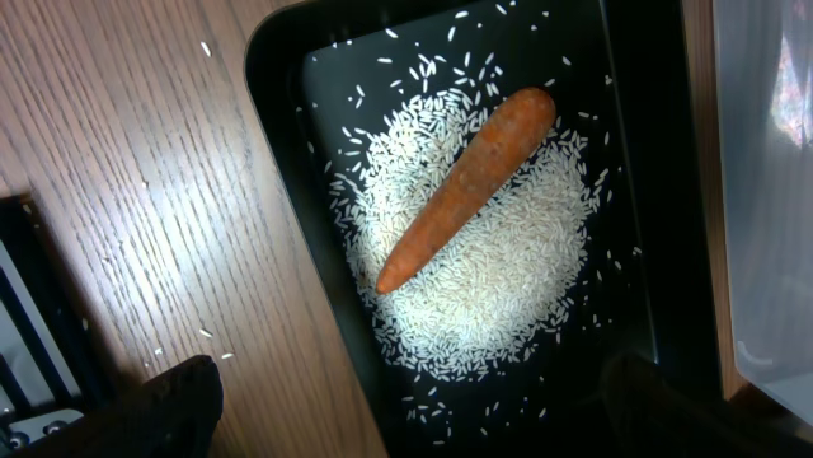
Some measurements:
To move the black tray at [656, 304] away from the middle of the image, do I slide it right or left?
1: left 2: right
2: right
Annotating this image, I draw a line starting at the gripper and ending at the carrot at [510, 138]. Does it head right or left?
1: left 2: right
2: right
